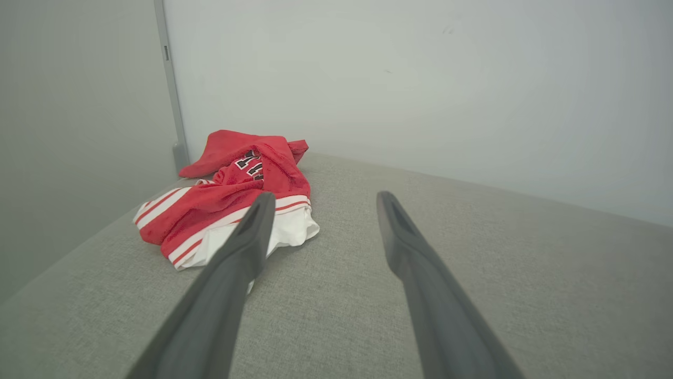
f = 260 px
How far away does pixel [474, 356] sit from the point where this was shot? 5.0 cm
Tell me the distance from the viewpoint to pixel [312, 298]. 23.4 cm
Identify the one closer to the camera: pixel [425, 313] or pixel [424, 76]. pixel [425, 313]
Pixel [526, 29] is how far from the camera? 49.1 cm
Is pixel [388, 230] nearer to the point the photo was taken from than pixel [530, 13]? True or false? true
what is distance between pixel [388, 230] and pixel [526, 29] 62.8 cm
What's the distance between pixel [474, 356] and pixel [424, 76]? 61.7 cm
